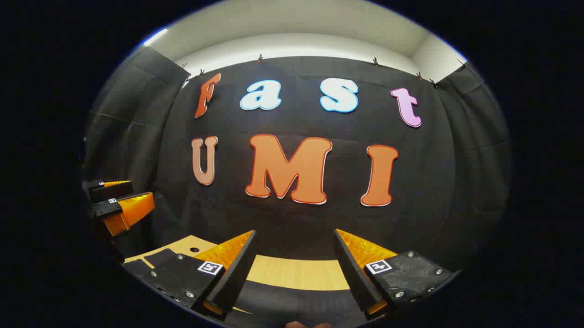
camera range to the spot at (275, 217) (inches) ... 23.3
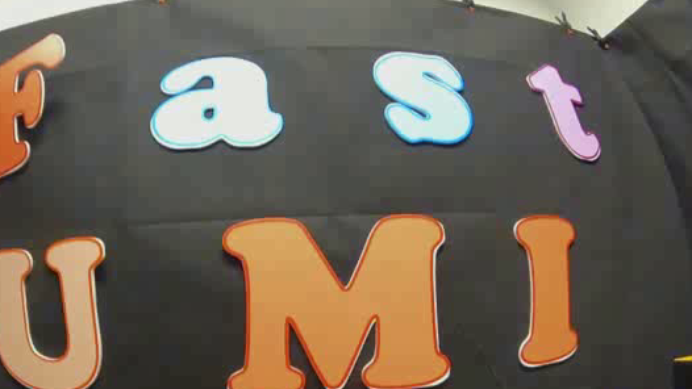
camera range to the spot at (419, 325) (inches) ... 25.5
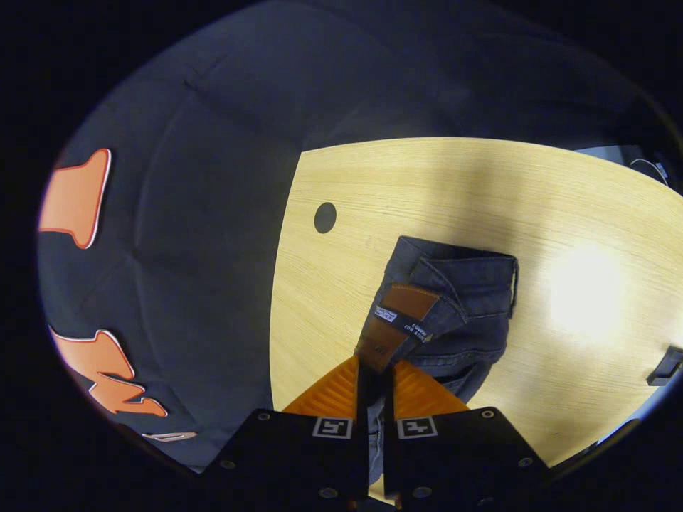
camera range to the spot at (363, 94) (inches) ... 16.4
